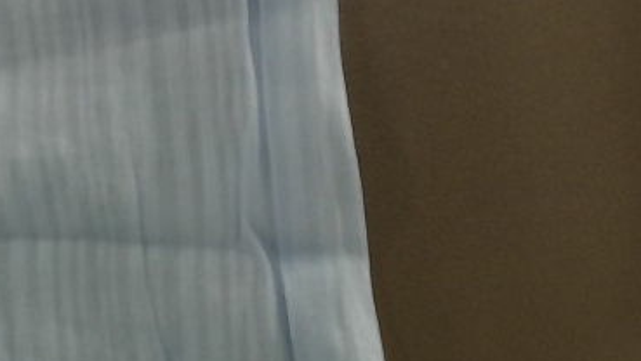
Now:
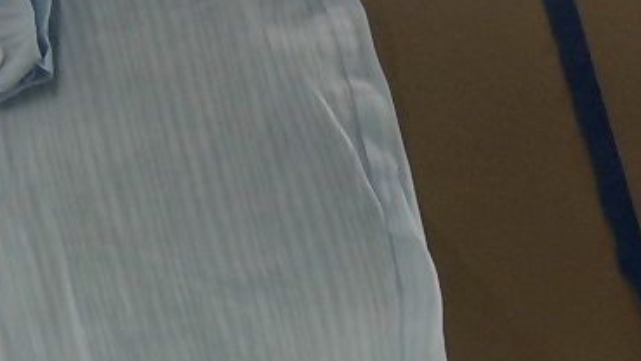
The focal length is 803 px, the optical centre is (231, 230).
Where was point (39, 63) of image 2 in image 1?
out of view
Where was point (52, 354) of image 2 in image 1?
out of view
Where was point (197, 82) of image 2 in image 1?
out of view
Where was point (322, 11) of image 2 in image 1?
out of view
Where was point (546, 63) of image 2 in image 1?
out of view
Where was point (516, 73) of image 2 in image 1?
out of view
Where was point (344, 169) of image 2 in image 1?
out of view
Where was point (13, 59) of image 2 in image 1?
out of view
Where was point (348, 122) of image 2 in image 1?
out of view
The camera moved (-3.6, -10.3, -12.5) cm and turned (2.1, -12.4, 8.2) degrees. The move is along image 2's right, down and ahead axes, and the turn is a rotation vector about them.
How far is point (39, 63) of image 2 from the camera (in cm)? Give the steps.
Same point in image 1: out of view, so can't triangulate
Estimated depth ≈ 29.7 cm
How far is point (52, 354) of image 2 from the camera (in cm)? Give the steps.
Same point in image 1: out of view, so can't triangulate
Estimated depth ≈ 30.5 cm
